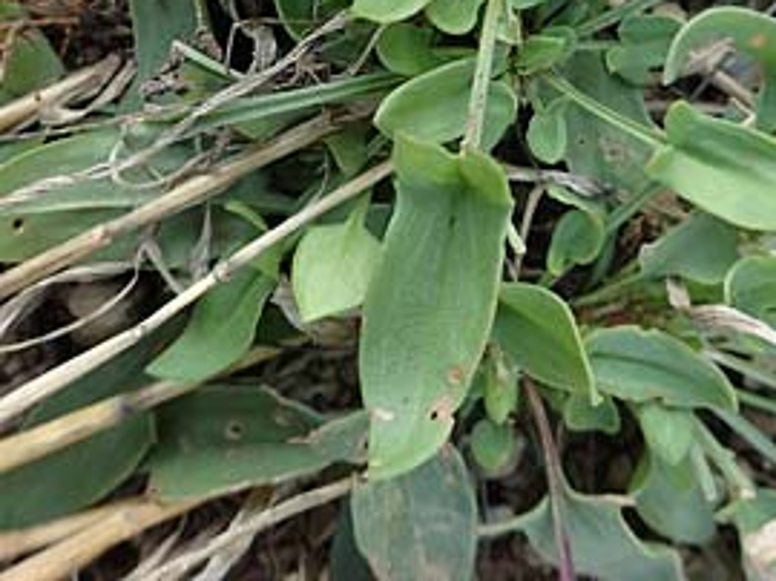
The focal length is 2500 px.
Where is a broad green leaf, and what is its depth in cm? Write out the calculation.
Pixel: (429, 300)
Edge pixels: (395, 476), (461, 153)
Apparent size = sqrt((461 - 395)^2 + (476 - 153)^2) = 330 px
Actual size ≈ 4.0 cm
Depth = focal length * actual size / apparent size = 2500 * 4.0 / 330 = 30.3 cm
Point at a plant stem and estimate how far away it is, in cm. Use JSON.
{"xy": [484, 61], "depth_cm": 31.7}
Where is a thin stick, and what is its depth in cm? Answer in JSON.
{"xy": [216, 545], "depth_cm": 32.9}
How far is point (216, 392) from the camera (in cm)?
34.5
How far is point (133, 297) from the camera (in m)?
0.347
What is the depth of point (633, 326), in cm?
33.2
